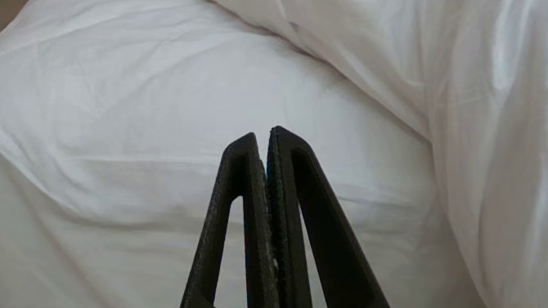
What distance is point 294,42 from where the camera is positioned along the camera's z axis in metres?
0.484

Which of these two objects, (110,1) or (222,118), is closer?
(222,118)

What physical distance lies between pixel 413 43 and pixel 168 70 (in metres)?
0.193

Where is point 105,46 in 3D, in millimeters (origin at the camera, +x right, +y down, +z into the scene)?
(-148, -94, 458)

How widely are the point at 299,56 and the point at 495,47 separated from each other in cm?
19.7

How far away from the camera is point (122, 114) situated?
410 mm

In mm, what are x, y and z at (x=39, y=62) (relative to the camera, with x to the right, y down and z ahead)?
(-199, -78, 437)

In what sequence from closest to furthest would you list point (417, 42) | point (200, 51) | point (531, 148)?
point (531, 148) → point (417, 42) → point (200, 51)

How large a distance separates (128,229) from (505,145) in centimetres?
26.8

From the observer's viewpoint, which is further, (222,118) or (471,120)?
(222,118)

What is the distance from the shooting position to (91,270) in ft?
1.393

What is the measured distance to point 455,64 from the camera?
0.327 metres

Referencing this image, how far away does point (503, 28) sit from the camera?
31.1cm

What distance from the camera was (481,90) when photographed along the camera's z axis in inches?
12.32

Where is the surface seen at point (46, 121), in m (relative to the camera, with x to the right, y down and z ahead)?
(-0.177, -0.026, 0.398)

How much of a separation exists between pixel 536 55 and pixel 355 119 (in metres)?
0.147

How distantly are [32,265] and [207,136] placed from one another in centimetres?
19.2

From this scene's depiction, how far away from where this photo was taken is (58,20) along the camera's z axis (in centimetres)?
49.7

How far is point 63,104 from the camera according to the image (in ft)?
1.340

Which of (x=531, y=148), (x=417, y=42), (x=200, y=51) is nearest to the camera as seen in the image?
(x=531, y=148)

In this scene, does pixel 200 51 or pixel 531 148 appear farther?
pixel 200 51

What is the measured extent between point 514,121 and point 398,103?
112 millimetres

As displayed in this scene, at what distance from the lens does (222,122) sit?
1.344ft
